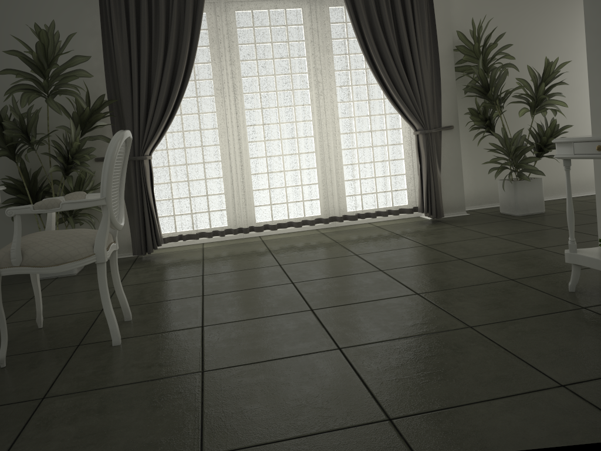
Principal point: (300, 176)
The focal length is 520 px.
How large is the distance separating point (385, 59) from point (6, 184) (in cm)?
364

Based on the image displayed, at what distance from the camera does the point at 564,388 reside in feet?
5.66

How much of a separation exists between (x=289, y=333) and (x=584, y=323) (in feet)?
4.31

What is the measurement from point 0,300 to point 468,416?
6.77 feet

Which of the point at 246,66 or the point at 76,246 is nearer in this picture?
the point at 76,246

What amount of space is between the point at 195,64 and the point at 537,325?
3.78m

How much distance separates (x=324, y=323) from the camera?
101 inches

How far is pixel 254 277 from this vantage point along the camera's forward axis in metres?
3.67

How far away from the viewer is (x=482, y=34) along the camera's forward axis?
218 inches

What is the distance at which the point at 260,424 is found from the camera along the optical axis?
168 centimetres

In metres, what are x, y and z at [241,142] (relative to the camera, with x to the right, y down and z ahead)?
(-0.58, -0.33, 5.06)

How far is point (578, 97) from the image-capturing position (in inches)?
242

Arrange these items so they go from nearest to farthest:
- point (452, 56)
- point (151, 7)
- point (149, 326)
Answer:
point (149, 326), point (151, 7), point (452, 56)

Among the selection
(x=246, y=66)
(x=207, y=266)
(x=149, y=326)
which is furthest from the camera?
(x=246, y=66)

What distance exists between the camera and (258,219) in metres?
5.10

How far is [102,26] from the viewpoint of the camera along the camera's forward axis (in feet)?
15.4

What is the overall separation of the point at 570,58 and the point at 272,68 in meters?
3.62

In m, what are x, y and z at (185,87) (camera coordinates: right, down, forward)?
(-1.07, -0.82, 4.79)

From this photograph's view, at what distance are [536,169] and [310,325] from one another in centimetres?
339

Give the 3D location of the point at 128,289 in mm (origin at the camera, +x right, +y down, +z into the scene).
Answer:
(-1213, 800, 3660)

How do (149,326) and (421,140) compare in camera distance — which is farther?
(421,140)

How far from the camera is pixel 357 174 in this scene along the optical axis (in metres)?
5.36
